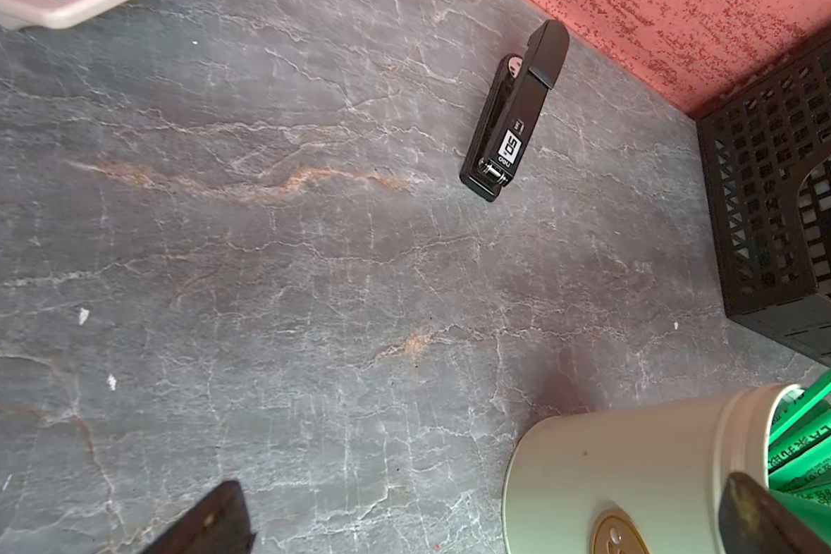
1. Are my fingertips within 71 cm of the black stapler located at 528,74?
Yes
